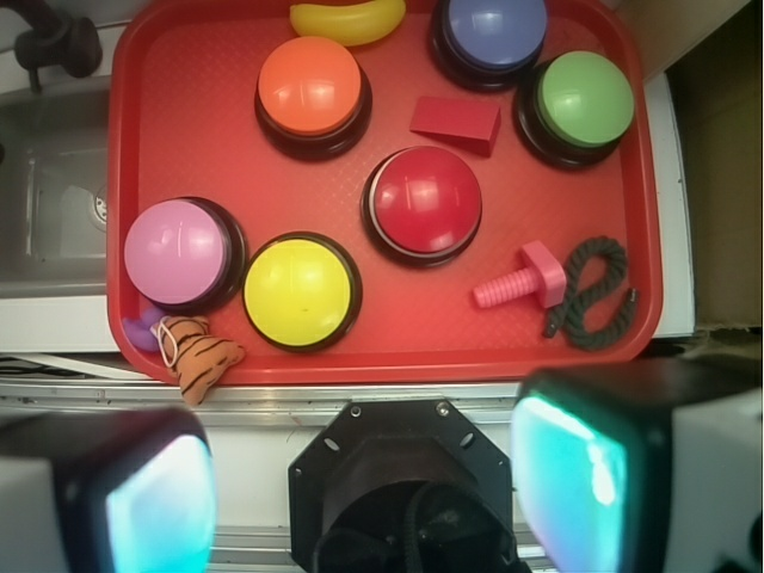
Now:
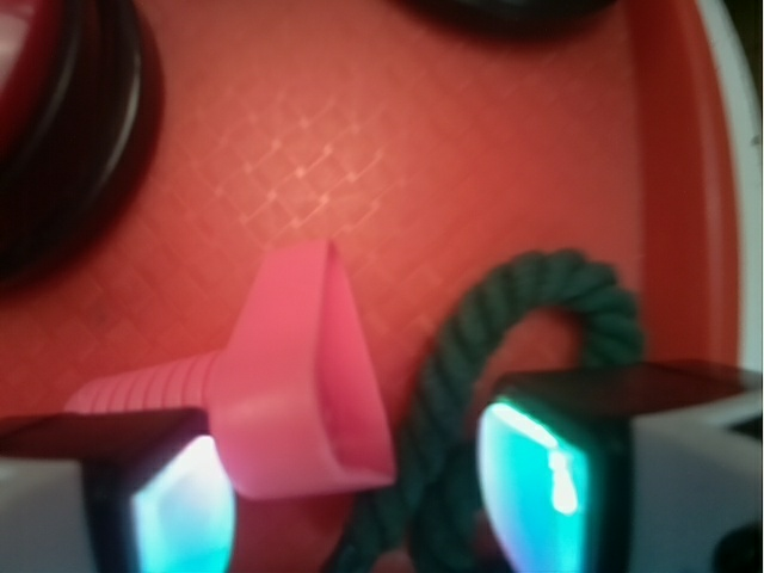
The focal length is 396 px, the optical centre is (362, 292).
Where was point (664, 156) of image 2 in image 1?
[632, 201]
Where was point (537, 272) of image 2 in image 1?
[593, 243]
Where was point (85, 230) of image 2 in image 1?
[466, 245]
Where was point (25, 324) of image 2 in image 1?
[448, 273]
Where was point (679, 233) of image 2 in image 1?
[638, 226]
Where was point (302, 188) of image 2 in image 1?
[521, 226]
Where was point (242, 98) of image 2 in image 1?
[500, 201]
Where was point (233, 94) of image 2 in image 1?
[497, 200]
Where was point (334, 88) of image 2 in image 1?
[526, 194]
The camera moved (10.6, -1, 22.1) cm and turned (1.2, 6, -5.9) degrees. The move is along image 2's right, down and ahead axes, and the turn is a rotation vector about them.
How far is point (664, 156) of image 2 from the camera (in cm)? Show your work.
Match in image 1: (632, 201)
Lens distortion: too large to triangulate
Depth by eye ~ 9.4 cm
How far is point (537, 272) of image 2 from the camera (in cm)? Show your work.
Match in image 1: (593, 243)
Lens distortion: small
With the camera's turn undone = (593, 243) rotated by (-1.2, -6, 5.9) degrees = (543, 274)
Disparity in x = 543 - 537 = 6 px, too small to triangulate
Depth by eye ~ 8.2 cm
